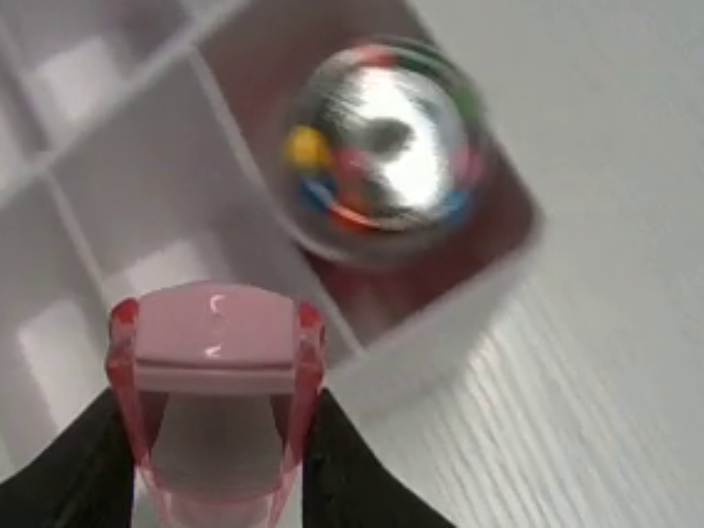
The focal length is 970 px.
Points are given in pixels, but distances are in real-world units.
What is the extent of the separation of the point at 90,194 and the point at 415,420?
0.434 feet

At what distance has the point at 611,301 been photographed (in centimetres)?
34.5

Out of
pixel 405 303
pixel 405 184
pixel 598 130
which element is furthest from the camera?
pixel 598 130

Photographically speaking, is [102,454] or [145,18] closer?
[102,454]

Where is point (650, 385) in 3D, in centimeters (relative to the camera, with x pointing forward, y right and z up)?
(33.5, 10.0, -4.1)

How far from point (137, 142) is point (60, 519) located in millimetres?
198

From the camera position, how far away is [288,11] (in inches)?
10.17

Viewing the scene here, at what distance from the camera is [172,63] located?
0.253 m

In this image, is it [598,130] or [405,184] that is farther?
[598,130]

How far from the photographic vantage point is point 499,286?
227 mm

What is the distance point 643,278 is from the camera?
34.7 cm

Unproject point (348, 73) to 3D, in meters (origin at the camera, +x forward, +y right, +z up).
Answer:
(0.199, -0.001, 0.038)

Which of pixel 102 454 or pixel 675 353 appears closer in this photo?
pixel 102 454

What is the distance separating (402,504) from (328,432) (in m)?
0.027

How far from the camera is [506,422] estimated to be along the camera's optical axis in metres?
0.332

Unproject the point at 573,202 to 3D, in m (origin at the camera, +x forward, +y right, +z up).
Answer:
(0.356, 0.078, 0.022)

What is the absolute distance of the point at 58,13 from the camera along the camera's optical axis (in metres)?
0.356

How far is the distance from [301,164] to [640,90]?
0.211 meters

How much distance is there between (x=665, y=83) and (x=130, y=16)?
0.204 meters

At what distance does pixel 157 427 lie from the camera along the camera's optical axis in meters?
0.126

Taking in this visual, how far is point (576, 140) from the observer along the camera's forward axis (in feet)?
1.194

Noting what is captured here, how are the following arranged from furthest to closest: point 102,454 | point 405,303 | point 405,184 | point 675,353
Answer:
point 675,353 > point 405,303 > point 405,184 > point 102,454

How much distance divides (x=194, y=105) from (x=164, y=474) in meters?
0.155
